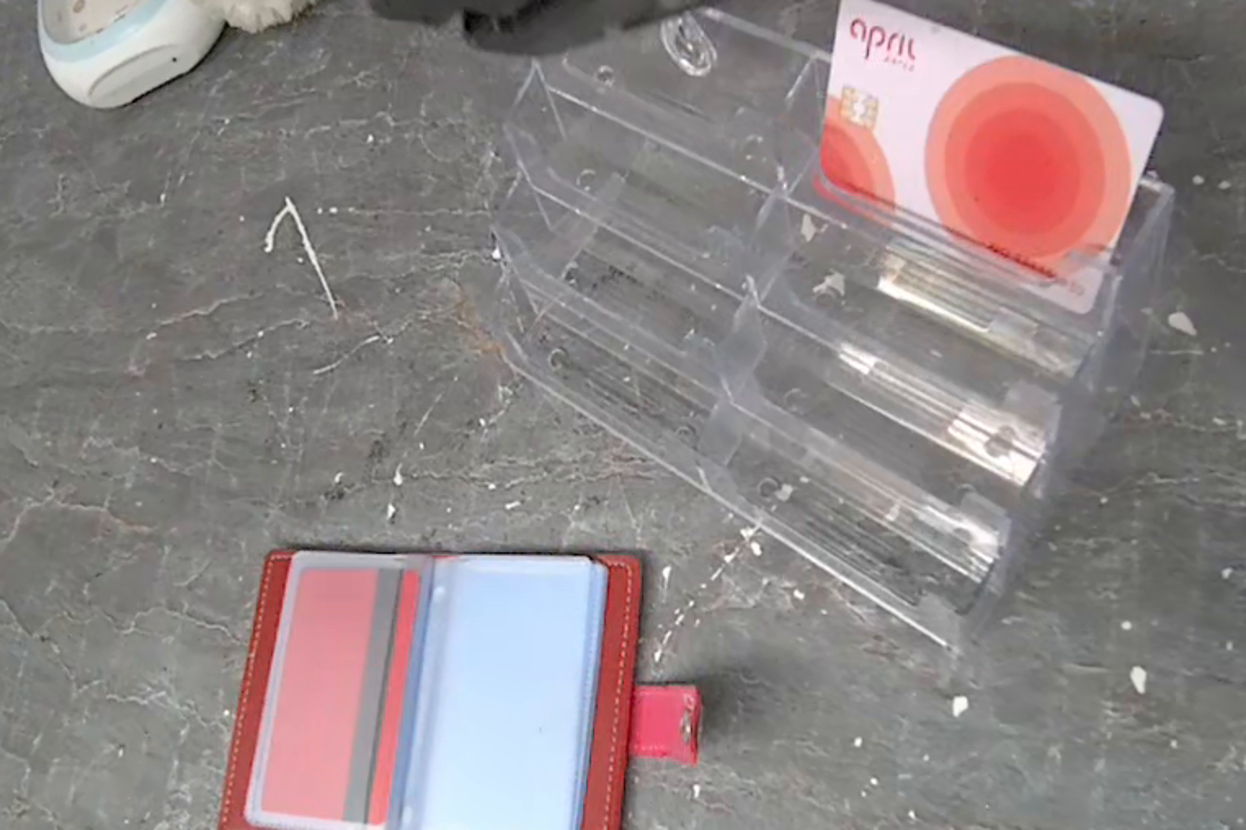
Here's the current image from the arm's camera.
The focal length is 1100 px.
What's the minimum gripper opening that fits around the red-orange circle located at x=1032, y=187?
(A) 9.1 centimeters
(B) 2.9 centimeters
(C) 5.1 centimeters
(C)
depth from camera for the red-orange circle located at x=1032, y=187
(A) 17.7 centimeters
(B) 27.4 centimeters
(C) 11.4 centimeters
(B)
